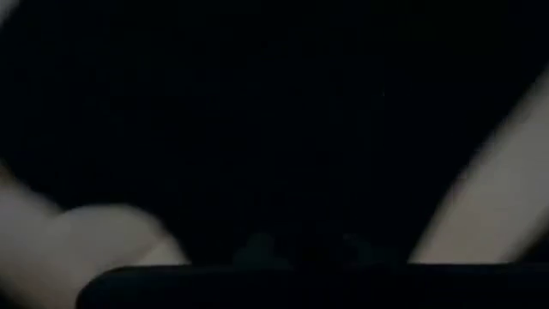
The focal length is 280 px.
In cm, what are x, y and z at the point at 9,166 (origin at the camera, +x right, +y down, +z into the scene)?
(-16.3, 0.6, 16.7)

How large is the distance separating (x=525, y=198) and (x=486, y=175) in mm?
38

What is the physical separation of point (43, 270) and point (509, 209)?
32.6 centimetres

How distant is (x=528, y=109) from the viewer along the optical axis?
0.20 metres

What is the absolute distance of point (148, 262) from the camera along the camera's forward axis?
0.18 m

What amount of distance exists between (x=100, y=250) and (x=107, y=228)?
0.01 meters

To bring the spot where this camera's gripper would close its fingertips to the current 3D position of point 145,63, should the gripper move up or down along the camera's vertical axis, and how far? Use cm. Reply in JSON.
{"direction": "up", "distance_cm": 7.6}

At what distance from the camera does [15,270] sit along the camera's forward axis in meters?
0.17

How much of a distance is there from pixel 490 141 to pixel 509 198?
0.05 m

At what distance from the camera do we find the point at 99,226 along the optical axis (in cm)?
17.8

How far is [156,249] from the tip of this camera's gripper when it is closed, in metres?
0.12

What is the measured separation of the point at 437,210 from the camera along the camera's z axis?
19.9 centimetres

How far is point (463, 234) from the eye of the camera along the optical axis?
20.3 centimetres

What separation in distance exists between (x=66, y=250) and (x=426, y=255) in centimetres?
24.8

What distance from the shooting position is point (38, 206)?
0.564ft

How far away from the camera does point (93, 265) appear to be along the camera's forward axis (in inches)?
7.09

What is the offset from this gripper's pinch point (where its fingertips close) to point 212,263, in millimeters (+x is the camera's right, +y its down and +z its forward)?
(-54, 54, 79)

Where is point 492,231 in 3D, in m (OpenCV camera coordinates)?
(0.161, 0.056, 0.205)

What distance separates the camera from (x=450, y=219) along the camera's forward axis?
201mm

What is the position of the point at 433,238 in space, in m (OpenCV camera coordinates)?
(0.115, 0.059, 0.201)

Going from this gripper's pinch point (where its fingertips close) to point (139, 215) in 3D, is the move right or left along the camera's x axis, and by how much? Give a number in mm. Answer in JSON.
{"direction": "left", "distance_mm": 99}

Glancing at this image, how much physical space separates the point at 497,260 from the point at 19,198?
13.09 inches
